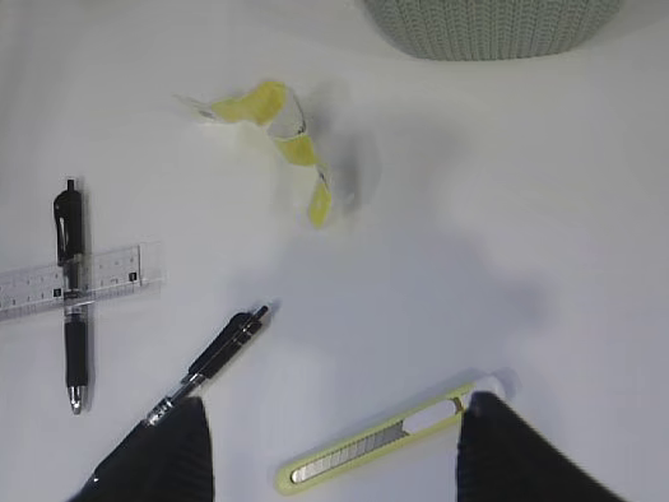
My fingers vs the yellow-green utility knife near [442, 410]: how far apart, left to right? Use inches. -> 2.3in to the right
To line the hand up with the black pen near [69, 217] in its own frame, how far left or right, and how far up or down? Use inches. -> 6.2in to the left and 2.1in down
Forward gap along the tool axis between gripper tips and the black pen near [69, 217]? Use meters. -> About 0.279m
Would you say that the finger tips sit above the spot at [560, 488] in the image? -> Yes
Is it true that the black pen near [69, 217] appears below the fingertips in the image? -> No
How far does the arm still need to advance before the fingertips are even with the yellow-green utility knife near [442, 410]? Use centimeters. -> About 15.4cm
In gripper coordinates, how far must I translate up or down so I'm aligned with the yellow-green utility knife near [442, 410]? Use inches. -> 4.5in down
